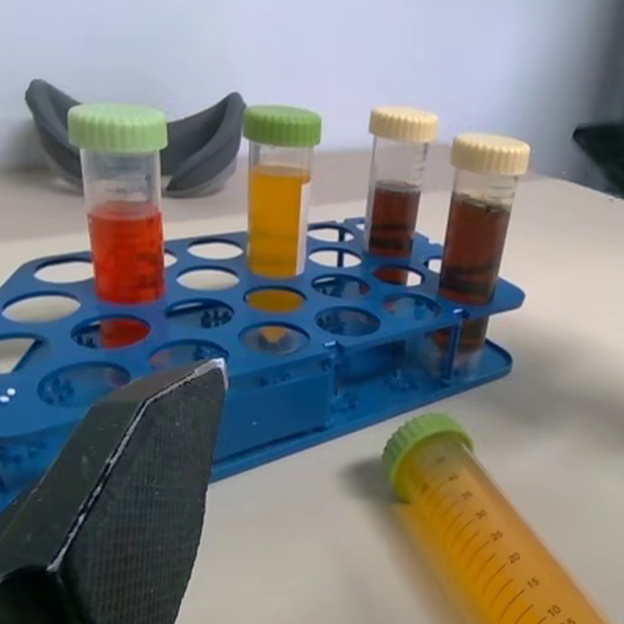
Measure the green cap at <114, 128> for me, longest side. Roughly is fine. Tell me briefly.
I'd put the green cap at <114, 128> at 3 centimetres.
